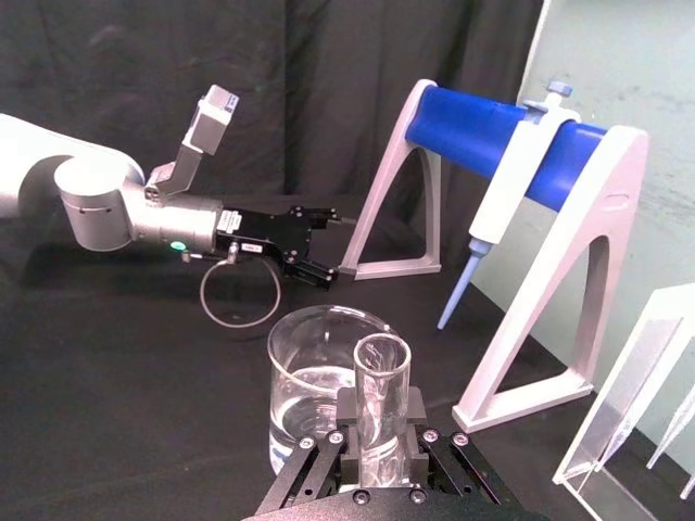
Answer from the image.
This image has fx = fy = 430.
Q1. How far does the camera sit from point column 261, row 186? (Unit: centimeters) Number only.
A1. 89.9

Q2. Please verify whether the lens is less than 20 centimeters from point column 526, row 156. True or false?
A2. false

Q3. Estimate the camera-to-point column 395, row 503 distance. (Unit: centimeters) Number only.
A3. 9.4

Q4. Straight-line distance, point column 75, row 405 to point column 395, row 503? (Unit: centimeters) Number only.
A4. 37.8

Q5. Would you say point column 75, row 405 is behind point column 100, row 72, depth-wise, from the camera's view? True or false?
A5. false

